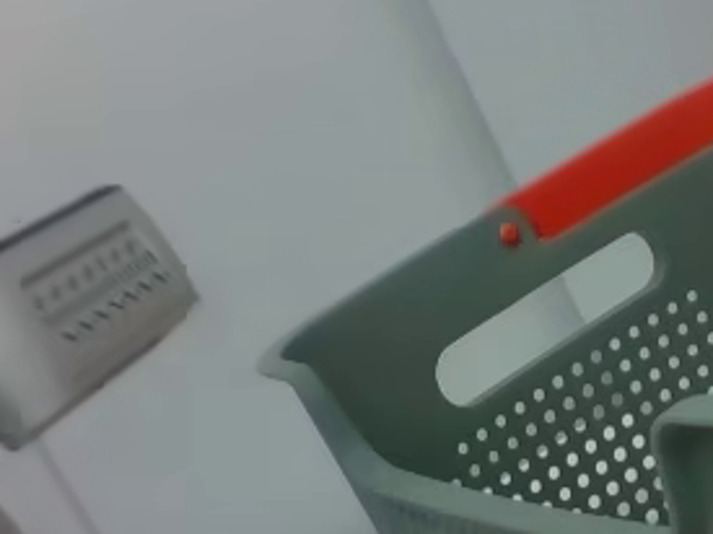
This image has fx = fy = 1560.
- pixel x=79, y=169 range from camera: 83.6 centimeters.
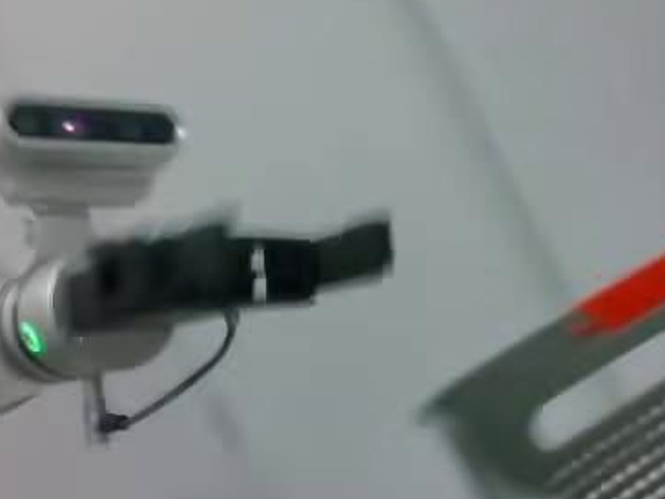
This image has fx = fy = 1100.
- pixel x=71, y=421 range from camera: 81.8 centimeters.
